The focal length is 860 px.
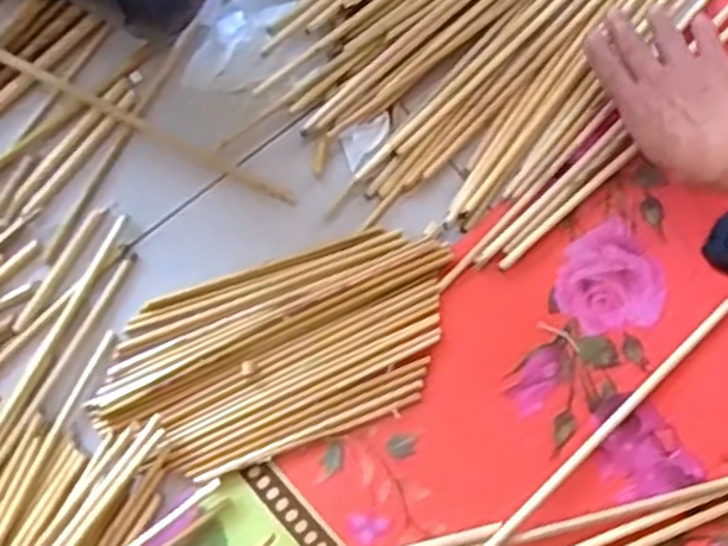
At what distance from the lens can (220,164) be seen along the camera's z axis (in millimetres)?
674

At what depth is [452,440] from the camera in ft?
2.054

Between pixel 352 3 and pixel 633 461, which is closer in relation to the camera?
pixel 633 461

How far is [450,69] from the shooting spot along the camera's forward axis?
0.695m

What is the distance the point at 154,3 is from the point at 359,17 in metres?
0.159

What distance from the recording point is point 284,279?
0.658 meters

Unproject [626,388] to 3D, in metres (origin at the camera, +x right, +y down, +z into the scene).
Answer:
(0.197, 0.087, 0.637)

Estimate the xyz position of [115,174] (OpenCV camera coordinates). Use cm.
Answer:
(-19.5, -7.7, 68.2)

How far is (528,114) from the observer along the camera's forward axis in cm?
69.1

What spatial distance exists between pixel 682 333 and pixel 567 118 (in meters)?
0.192

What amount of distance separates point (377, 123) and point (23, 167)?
28.3 centimetres

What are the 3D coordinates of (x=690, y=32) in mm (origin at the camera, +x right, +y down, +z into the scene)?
(246, -181, 645)

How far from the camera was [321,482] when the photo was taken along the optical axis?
62.8 centimetres

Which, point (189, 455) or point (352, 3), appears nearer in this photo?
point (189, 455)

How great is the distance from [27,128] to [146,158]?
104mm

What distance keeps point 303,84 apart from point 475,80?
0.139 meters

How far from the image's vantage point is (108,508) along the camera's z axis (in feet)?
2.080

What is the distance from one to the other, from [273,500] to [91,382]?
0.165 m

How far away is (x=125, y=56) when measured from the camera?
0.692 metres

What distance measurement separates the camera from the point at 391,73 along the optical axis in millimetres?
690
